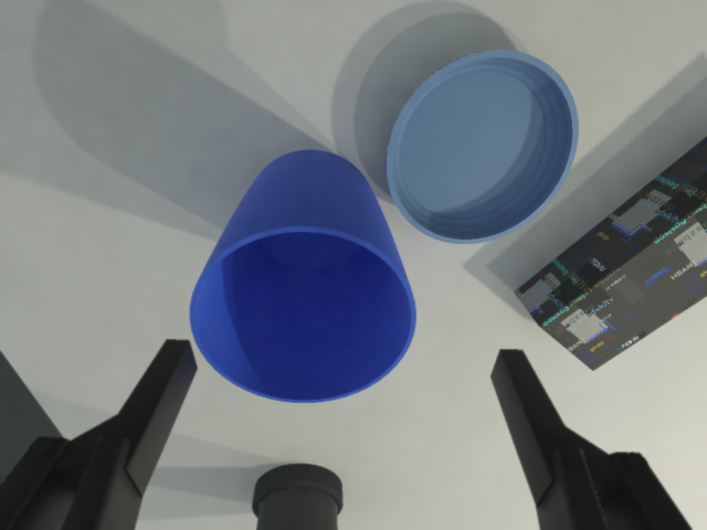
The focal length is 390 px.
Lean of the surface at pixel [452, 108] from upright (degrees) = 90 degrees
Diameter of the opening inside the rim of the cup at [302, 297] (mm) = 83 mm
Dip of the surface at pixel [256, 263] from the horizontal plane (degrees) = 87 degrees
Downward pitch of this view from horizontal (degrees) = 59 degrees
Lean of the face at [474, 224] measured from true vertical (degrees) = 29 degrees
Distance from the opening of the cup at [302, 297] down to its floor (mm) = 106 mm
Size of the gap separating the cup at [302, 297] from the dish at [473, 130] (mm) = 8 mm
